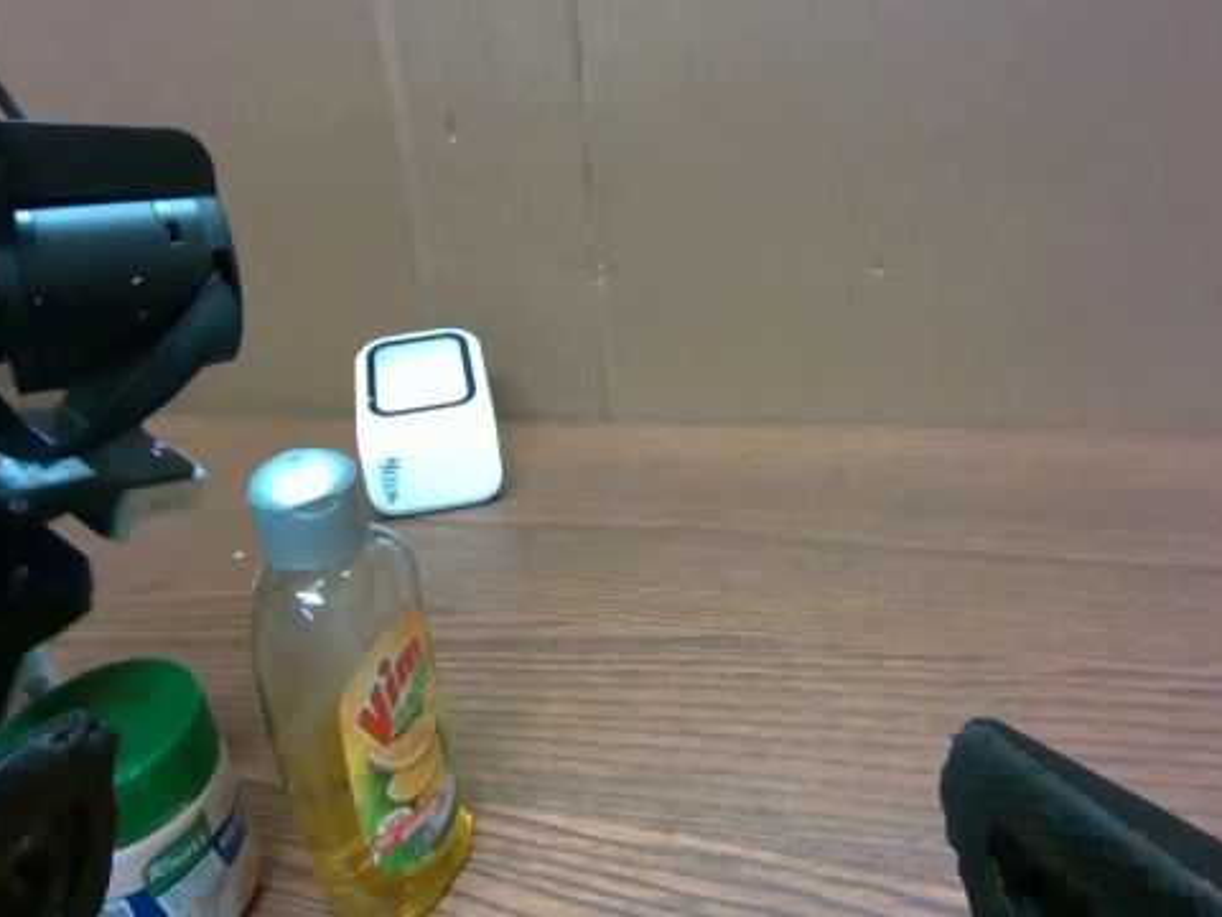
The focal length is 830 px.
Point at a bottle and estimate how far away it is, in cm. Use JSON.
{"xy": [344, 671], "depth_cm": 23.9}
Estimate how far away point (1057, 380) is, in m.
0.553
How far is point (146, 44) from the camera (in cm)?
63.8
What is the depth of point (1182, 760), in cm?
30.7
